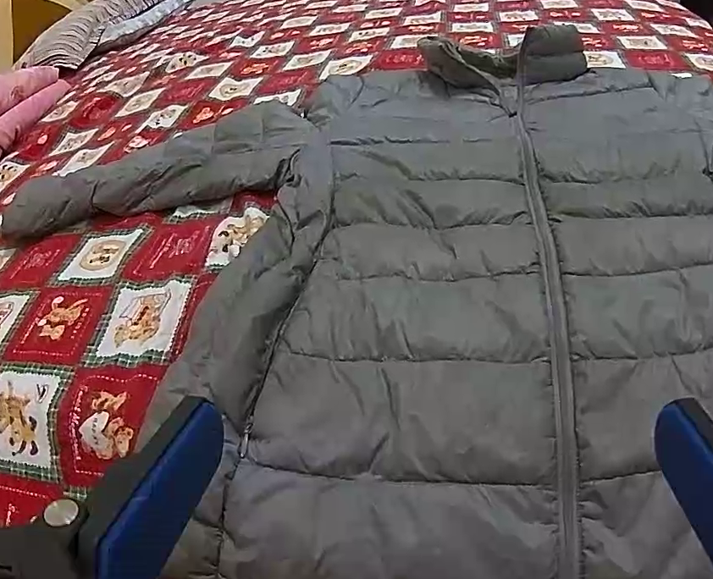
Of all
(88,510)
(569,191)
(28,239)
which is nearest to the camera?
(88,510)

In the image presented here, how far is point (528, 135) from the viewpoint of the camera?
441 millimetres

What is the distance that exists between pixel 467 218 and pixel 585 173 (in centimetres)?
11.3

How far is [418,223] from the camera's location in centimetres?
38.1

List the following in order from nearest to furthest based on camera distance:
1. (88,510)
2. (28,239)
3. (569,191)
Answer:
(88,510)
(569,191)
(28,239)

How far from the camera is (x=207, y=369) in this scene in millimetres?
291

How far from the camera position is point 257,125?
21.67 inches

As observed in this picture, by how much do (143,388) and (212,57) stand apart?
0.82 m

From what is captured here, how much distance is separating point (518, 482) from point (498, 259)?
15.1cm

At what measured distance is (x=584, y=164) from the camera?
1.292 feet

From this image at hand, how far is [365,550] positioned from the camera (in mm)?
239

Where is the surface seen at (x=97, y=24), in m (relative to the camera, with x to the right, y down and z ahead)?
(-0.818, -0.766, 1.297)

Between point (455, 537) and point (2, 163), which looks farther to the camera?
point (2, 163)

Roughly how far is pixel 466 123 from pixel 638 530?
1.315 feet

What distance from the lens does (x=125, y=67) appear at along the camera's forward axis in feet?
3.56

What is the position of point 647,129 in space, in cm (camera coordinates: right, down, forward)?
(27.1, -14.9, 42.0)

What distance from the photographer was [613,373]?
0.876 feet

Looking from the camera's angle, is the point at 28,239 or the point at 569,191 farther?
the point at 28,239

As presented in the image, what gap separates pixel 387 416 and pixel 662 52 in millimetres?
721

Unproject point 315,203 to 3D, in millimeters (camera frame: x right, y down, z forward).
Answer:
(-33, -66, 405)

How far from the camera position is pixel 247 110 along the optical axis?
0.58m

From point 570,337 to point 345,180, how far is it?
8.99 inches

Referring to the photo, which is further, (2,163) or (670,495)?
(2,163)
